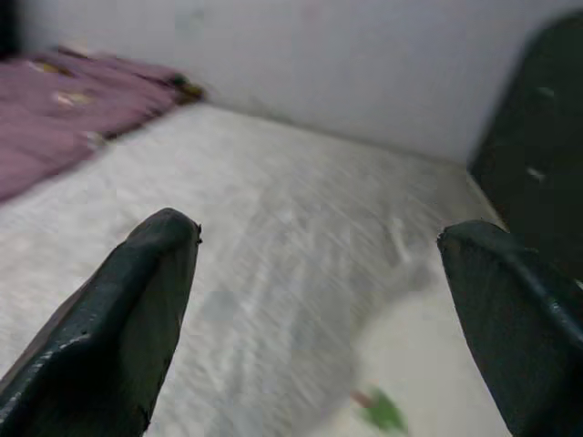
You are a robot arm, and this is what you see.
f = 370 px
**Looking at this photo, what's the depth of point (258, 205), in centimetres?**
~87.6 cm

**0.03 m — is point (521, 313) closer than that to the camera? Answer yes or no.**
no

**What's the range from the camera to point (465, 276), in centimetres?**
~8.9 cm

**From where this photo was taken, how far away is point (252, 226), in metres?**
~0.798 m

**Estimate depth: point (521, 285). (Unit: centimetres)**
~6.8 cm

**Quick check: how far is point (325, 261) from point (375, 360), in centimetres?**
~34.8 cm

